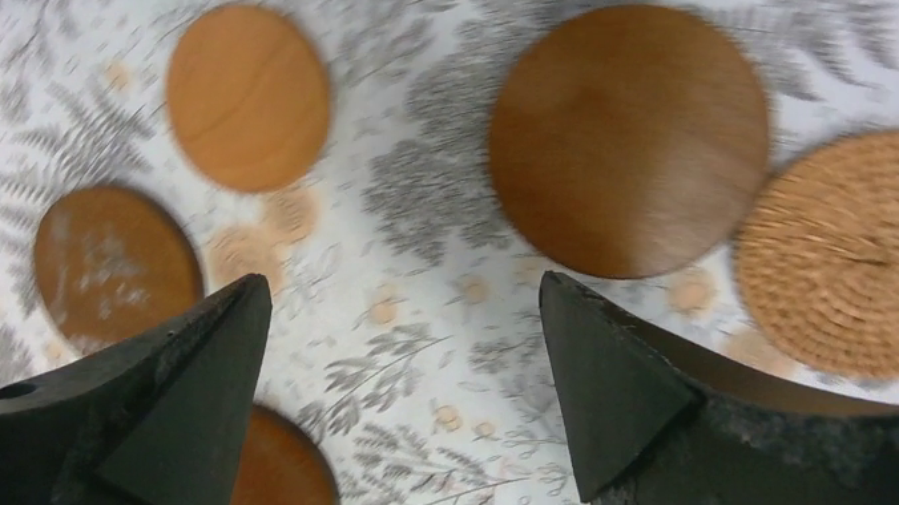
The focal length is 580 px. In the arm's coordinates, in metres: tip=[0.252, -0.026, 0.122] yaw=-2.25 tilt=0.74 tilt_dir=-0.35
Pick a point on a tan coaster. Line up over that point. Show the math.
Tan coaster: at (850, 253)
Spot straight below the gripper: (481, 210)
Gap right in the picture ≈ 0.145 m
Gap up in the picture ≈ -0.010 m
Picture right, in the arm's axes = (cos(yaw), sin(yaw)) = (cos(-2.25), sin(-2.25)) = (-0.628, -0.778)
Picture up, in the arm's axes = (-sin(yaw), cos(yaw)) = (0.778, -0.628)
Move = gap right × picture right + gap up × picture up = 0.145 × (-0.628, -0.778) + (-0.010) × (0.778, -0.628) = (-0.099, -0.107) m
Target = tip + move = (0.252, -0.026) + (-0.099, -0.107) = (0.153, -0.133) m
Distance to move = √((-0.099)² + (-0.107)²) = 0.146 m
Lined up to begin with (within 0.02 m)? 0.146 ≥ 0.02, so no
